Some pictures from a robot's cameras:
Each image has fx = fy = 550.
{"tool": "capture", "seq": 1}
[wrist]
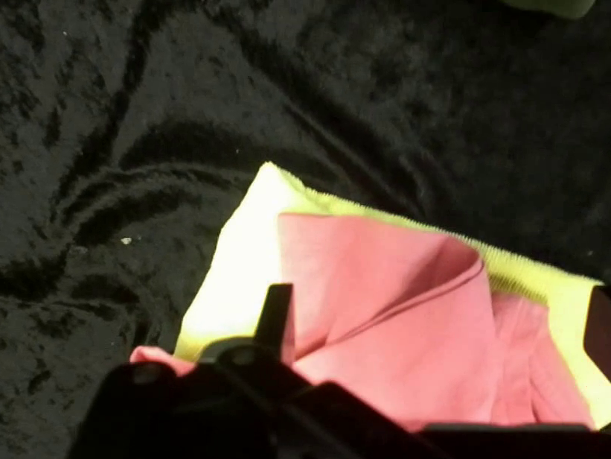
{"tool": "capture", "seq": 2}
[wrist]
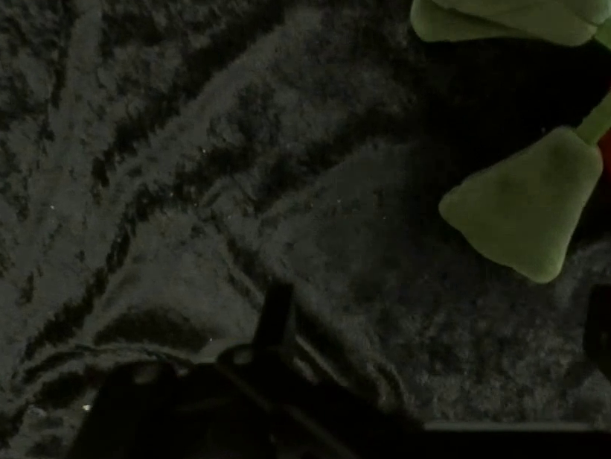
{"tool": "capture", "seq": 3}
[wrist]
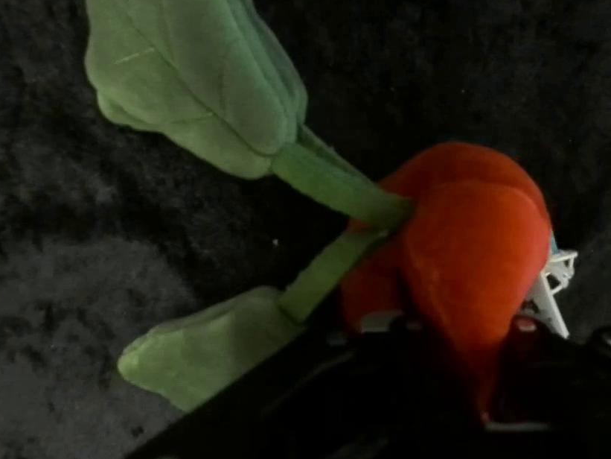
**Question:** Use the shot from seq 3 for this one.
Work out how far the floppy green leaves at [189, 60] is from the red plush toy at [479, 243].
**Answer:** ~9.6 centimeters

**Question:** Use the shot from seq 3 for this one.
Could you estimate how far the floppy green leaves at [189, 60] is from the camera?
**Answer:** ~15.9 centimeters

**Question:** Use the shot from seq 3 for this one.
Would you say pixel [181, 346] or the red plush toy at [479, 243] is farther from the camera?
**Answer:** Pixel [181, 346]

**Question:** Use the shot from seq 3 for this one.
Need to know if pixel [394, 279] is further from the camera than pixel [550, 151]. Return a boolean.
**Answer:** False

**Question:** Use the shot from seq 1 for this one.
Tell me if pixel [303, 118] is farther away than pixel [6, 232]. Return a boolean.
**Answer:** False

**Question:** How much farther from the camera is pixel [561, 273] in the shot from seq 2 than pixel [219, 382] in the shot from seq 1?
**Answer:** 16.7 centimeters

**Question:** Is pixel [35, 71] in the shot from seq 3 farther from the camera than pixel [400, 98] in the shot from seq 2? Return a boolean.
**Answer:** False

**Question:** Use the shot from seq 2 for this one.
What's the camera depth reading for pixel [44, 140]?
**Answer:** ~29.5 centimeters

